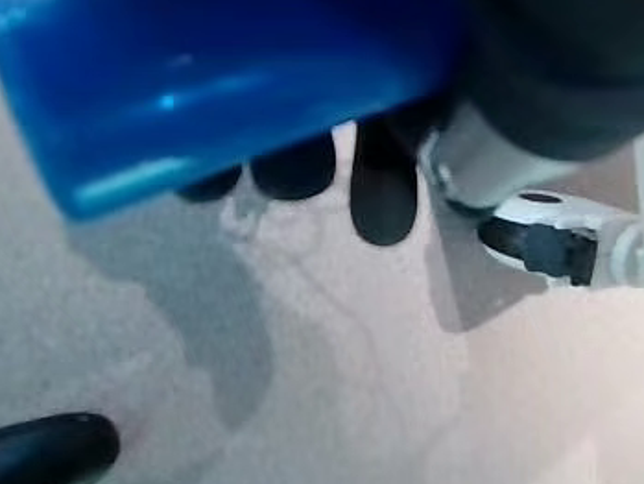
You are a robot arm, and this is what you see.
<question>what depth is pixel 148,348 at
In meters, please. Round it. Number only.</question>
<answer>0.51</answer>
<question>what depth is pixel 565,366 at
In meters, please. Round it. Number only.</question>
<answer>0.72</answer>
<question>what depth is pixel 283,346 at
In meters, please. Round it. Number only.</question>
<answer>0.56</answer>
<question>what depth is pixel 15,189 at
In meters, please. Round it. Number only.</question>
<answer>0.44</answer>
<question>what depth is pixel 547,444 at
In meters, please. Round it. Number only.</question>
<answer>0.75</answer>
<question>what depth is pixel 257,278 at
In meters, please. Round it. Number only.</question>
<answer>0.53</answer>
